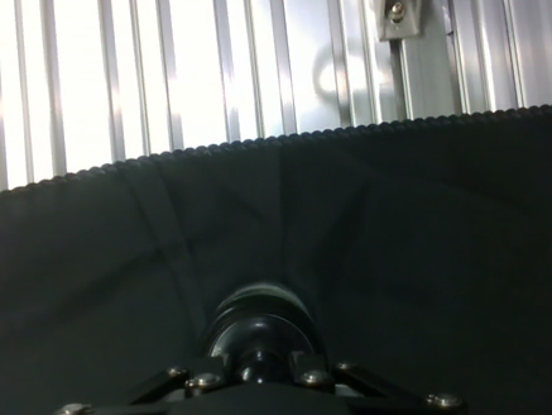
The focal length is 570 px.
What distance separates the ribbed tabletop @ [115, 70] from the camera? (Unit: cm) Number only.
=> 38.8
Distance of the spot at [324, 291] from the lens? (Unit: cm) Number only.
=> 38.2
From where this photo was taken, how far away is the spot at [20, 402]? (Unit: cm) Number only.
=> 36.8
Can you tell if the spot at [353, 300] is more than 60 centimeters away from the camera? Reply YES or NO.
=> NO
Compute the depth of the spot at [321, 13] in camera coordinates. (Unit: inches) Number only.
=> 15.6
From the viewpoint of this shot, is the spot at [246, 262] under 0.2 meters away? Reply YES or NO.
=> NO
